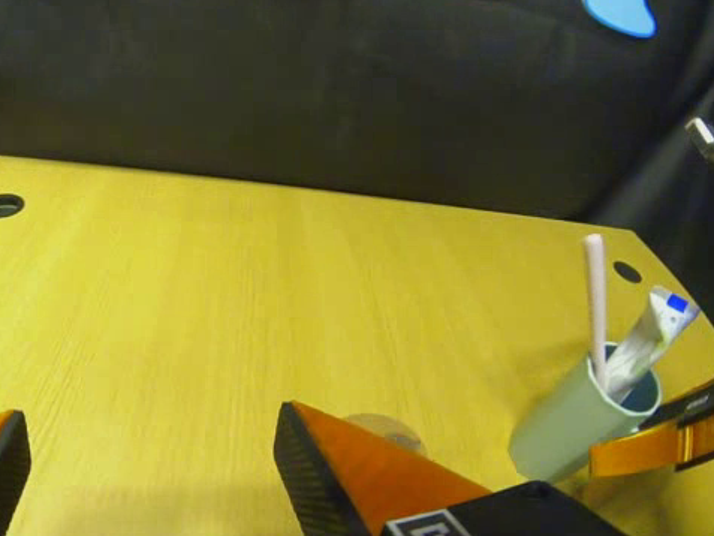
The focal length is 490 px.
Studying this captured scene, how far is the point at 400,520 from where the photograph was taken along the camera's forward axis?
91 mm

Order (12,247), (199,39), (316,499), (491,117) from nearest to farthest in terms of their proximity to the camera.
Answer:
(316,499)
(12,247)
(199,39)
(491,117)

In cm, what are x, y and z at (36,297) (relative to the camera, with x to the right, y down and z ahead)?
(-26.7, 3.5, 33.9)

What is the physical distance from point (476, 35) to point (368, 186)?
0.911 feet

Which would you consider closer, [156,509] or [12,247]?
[156,509]

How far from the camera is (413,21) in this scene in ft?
1.672

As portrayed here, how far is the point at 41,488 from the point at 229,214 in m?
0.400

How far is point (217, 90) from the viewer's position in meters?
0.510

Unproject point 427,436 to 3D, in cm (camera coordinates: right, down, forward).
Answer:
(6.4, 14.3, 34.9)

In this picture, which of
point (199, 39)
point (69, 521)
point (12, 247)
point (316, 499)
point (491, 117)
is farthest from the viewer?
point (491, 117)

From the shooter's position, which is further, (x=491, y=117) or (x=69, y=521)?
(x=491, y=117)

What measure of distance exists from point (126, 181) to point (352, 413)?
42.2 centimetres

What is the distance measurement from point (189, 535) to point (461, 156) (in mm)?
594

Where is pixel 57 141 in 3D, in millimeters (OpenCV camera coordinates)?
(-363, -180, 488)

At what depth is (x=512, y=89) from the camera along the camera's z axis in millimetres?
592

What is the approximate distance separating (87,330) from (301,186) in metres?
0.384

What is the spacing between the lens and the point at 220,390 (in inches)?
13.11

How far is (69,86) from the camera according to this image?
0.442m

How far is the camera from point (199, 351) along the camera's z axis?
14.15 inches

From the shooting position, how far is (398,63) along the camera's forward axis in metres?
0.544

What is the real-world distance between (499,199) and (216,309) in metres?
0.491

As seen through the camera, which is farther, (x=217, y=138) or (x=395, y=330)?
(x=217, y=138)

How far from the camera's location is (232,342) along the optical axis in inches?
14.91
